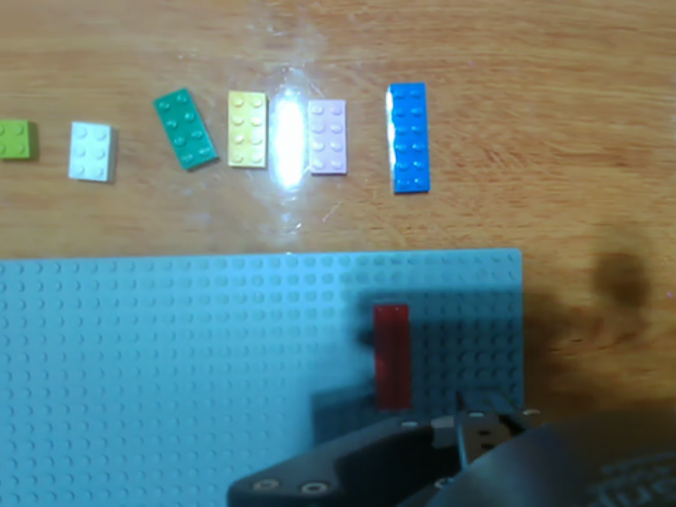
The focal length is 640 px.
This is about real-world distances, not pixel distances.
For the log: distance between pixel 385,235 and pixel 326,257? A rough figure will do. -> Just about 29 millimeters.
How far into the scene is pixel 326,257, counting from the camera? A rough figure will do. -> Somewhere near 294 millimeters.
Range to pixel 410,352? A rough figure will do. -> 295 millimeters or so.
